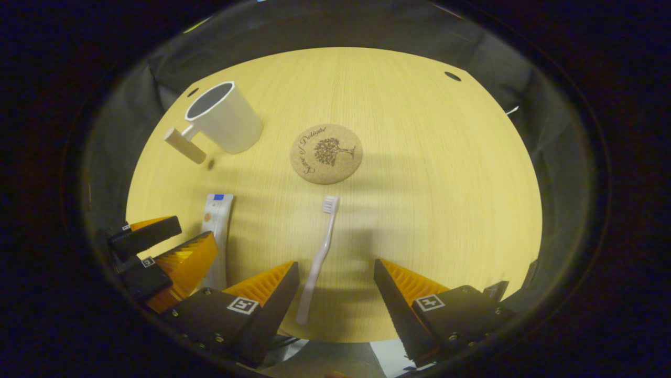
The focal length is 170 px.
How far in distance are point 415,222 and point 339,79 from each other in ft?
1.031

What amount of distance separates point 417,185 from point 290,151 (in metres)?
0.167

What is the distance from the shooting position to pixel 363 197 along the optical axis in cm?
18.4

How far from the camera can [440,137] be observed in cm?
20.2

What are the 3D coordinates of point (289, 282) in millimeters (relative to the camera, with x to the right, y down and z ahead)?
(-40, 86, 121)

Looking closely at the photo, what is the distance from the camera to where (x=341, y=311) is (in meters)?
0.145

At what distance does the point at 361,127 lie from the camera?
215 mm

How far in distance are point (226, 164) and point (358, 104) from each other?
232mm

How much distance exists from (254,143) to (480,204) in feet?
1.113

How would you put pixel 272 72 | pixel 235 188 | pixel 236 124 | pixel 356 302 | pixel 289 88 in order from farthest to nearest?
pixel 272 72
pixel 289 88
pixel 235 188
pixel 236 124
pixel 356 302

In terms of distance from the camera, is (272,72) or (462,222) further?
(272,72)

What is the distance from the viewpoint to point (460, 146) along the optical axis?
0.195 metres

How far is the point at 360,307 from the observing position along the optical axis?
145mm

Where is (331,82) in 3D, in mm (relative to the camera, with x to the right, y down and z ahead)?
(-10, -240, 257)

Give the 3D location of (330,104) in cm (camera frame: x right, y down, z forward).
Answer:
(-1.0, -16.2, 23.5)

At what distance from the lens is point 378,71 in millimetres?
265

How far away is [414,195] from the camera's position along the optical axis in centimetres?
18.0

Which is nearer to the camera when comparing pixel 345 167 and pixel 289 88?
pixel 345 167

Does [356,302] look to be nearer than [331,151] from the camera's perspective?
Yes

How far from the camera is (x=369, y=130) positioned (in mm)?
212

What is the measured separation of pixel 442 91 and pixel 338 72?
0.734 feet

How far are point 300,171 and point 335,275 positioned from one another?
0.140 metres

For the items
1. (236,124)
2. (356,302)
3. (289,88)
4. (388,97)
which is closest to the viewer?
(356,302)
